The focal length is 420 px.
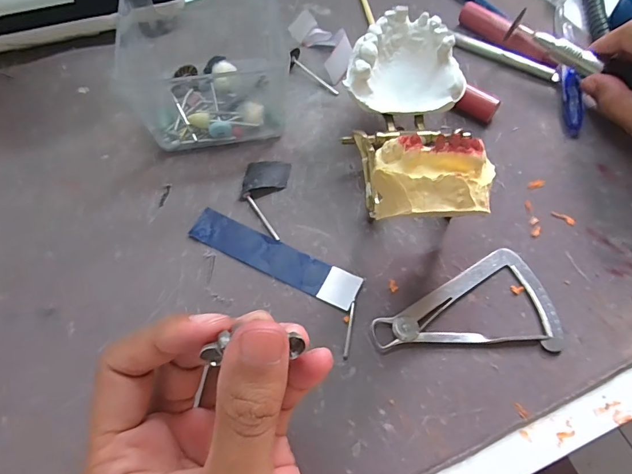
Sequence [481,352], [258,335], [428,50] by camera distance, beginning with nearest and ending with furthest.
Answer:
[258,335] < [481,352] < [428,50]

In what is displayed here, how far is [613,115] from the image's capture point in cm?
27.1

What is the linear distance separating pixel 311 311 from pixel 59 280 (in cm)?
14.1

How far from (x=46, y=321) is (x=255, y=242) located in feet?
0.382

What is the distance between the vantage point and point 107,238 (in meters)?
0.251

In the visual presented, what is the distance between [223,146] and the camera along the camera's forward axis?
285 millimetres

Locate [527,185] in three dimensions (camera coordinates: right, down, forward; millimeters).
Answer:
(135, -33, 268)

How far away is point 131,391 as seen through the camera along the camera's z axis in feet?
0.482

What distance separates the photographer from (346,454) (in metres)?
0.195

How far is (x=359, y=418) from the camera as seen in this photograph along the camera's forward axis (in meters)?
0.202

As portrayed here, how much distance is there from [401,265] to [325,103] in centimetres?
13.8

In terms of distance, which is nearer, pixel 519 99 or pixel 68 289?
pixel 68 289

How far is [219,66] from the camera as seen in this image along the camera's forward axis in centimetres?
29.5

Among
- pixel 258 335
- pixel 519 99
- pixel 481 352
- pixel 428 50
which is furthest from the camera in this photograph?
pixel 519 99

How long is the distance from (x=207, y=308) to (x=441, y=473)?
0.139 m

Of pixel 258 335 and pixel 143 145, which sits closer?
pixel 258 335

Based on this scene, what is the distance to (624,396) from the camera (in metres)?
0.208

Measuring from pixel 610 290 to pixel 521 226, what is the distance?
5.8 cm

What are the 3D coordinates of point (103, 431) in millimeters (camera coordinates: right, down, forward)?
(-71, 65, 143)

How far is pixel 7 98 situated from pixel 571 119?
0.393 m

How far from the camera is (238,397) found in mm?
126

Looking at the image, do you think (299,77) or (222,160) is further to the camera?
(299,77)

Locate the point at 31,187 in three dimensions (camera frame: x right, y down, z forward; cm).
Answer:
(-17.9, -3.1, 27.0)
